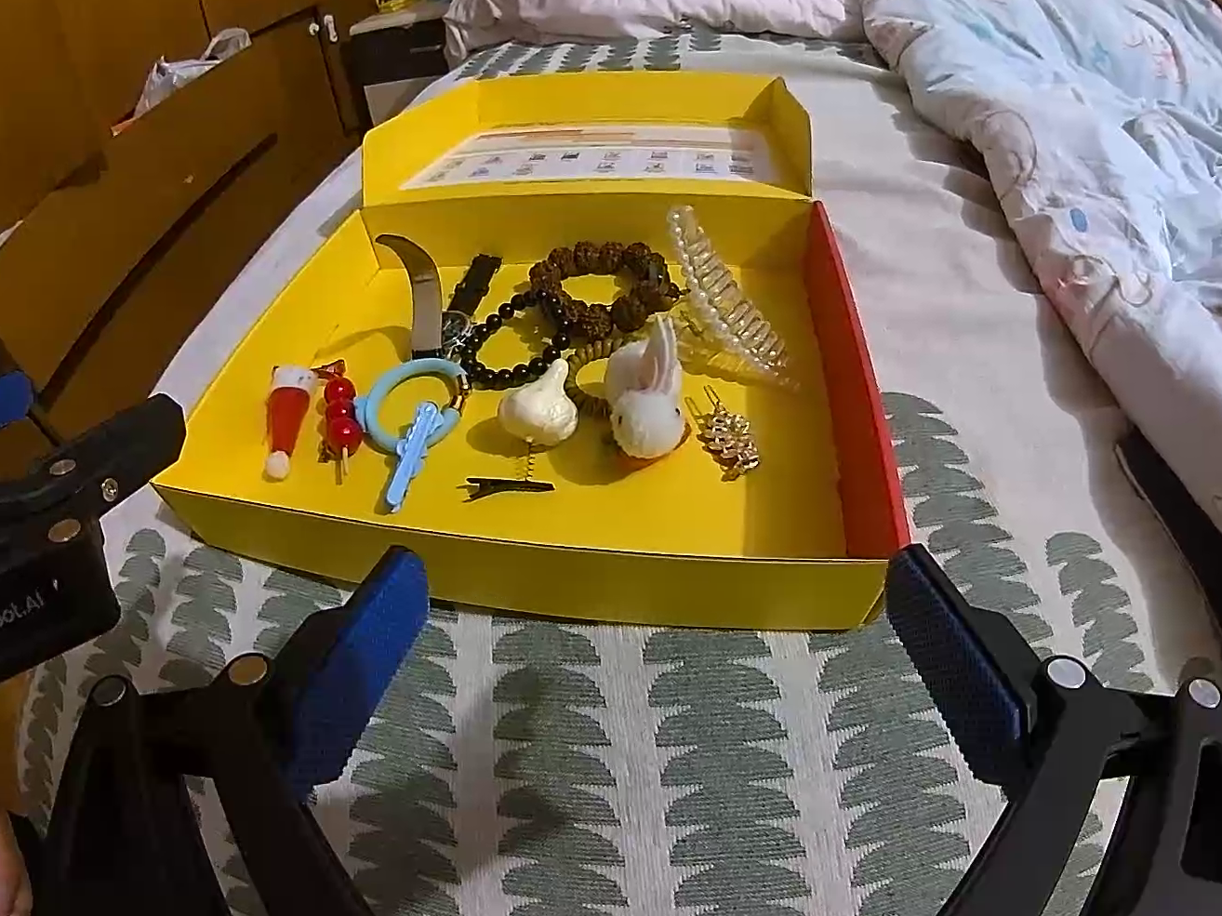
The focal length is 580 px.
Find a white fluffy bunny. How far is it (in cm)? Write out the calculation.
Position in the image: (642, 384)
Endpoints: (636, 342), (657, 458)
Size in pixels = √((657 - 636)² + (458 - 342)²) = 118 px
Real size ≈ 5.0 cm
Distance = focal length · real size / size in pixels = 580 · 5.0 / 118 = 24.6 cm
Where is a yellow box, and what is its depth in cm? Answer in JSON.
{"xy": [630, 523], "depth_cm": 23.8}
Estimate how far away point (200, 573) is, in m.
0.224
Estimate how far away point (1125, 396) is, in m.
0.270
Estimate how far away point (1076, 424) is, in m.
0.282
